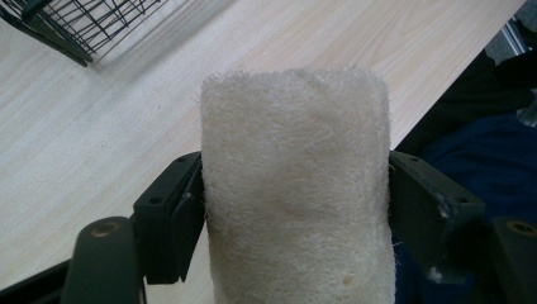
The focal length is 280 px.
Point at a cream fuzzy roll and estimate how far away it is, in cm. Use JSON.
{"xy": [295, 123], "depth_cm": 7.3}
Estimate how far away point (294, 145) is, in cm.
7.4
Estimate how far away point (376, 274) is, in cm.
8.0
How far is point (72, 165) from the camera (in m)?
0.178
